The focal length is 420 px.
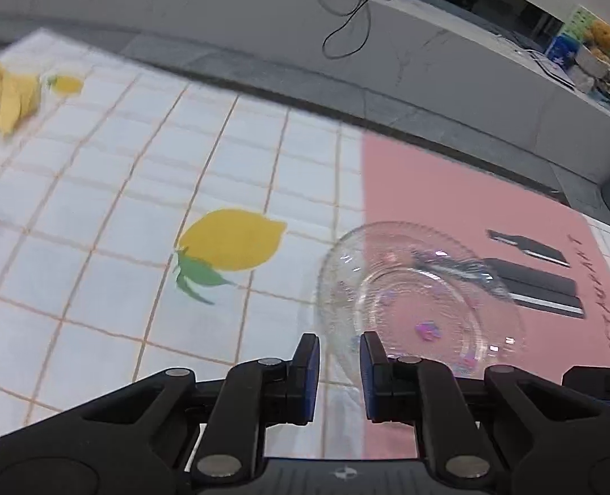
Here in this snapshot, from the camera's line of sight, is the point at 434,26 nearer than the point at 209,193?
No

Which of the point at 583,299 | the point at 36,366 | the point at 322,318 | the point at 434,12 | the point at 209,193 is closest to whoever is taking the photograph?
the point at 36,366

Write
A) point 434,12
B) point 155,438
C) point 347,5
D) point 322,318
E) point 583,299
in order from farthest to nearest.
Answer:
point 434,12 > point 347,5 > point 583,299 > point 322,318 > point 155,438

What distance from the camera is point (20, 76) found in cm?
26.9

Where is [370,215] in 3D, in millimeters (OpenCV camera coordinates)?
(49, -24, 313)

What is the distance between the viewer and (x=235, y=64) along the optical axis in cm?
119.0

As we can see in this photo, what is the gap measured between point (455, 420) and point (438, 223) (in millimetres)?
277

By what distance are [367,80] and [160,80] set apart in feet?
3.463

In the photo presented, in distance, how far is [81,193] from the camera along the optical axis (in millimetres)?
251

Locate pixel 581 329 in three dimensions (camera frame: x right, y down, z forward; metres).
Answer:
(0.234, 0.072, 0.301)

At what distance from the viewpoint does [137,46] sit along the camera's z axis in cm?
113.4

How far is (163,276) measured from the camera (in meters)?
0.233

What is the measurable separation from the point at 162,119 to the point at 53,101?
0.103 m

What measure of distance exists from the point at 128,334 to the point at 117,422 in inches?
5.42

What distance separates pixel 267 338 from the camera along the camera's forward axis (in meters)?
0.227

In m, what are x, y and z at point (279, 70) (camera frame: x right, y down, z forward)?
(-0.087, -0.549, 1.233)

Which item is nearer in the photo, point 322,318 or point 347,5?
point 322,318

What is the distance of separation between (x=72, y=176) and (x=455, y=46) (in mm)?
1240

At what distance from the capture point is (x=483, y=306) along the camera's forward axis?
0.285m

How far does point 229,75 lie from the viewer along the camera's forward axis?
1.144m

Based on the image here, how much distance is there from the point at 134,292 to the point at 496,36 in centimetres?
155.8

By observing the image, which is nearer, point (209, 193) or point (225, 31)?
point (209, 193)

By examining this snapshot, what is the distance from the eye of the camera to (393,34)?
1157 millimetres
